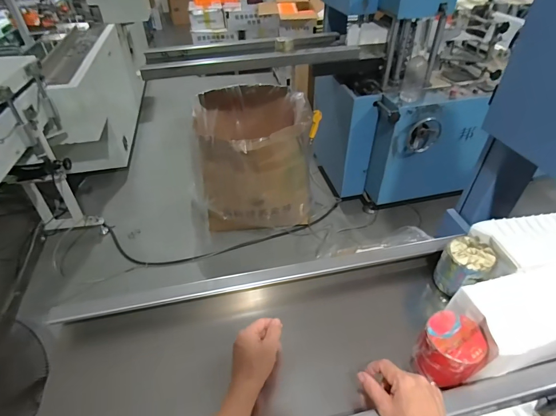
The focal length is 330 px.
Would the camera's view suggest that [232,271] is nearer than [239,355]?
No

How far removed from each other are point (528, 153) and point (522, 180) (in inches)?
10.01

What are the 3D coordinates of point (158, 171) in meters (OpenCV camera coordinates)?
(-0.919, -0.284, 2.570)

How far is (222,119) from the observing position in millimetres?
2020

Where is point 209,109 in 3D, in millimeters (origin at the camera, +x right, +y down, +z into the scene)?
(-404, -582, 1969)

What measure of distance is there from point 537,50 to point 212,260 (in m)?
1.63

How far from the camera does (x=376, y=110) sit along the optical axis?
5.626 feet

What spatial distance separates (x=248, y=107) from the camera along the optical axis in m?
2.03

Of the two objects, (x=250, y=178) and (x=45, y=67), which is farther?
(x=45, y=67)

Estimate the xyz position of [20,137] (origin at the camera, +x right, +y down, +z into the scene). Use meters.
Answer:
(-1.105, -0.303, 1.430)

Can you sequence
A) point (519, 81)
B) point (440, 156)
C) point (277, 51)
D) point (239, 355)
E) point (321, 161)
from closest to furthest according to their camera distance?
point (239, 355), point (519, 81), point (277, 51), point (440, 156), point (321, 161)

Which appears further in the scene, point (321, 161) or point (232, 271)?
point (321, 161)

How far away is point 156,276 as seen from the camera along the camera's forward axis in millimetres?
1824

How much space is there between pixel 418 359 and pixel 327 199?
1.65 meters

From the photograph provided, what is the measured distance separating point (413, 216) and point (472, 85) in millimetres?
820

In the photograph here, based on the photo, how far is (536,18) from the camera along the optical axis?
2.089ft

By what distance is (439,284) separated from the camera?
0.67 m

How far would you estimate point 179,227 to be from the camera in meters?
2.23

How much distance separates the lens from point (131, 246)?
2050 millimetres

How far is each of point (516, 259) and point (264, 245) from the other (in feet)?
4.43

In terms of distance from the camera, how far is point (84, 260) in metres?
1.90

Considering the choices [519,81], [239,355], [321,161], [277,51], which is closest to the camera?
[239,355]

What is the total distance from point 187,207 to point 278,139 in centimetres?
95.7
